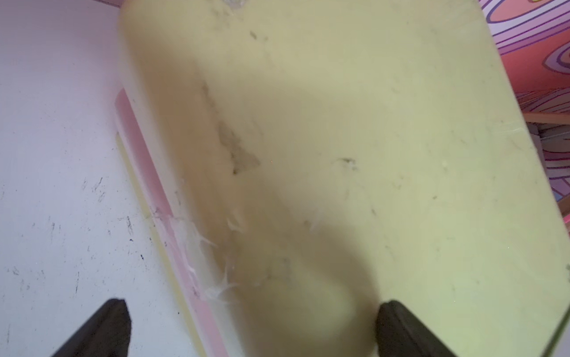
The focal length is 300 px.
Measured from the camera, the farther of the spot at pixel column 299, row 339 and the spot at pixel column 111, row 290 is the spot at pixel column 111, row 290.
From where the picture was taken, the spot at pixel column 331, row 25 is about 11.1 cm away.
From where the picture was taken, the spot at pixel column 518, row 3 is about 37.4 cm away.
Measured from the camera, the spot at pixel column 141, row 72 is 8.2 cm away.
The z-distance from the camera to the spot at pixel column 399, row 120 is 12.3 cm.
